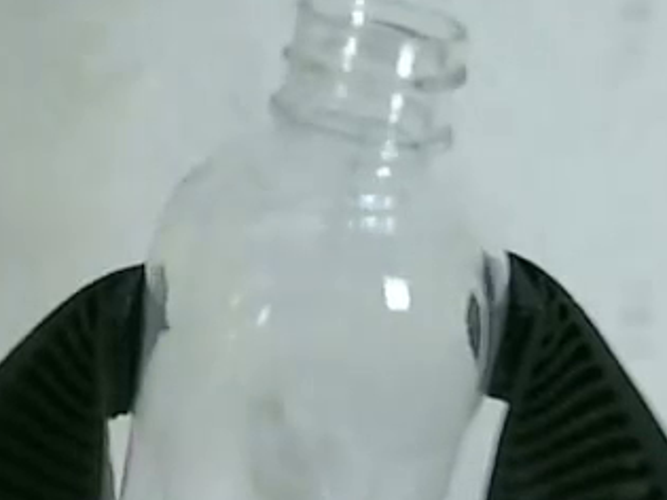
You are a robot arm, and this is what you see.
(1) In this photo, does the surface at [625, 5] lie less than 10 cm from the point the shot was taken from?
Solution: Nope
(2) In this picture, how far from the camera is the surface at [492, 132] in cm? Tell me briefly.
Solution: Somewhere near 23 cm.
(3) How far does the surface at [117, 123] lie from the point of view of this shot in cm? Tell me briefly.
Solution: 22 cm, roughly.
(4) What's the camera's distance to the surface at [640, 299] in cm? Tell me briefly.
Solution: It's about 26 cm away.
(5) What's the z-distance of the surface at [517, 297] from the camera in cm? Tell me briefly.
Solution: About 13 cm.
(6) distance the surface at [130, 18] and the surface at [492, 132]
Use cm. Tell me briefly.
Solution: Best guess: 9 cm.
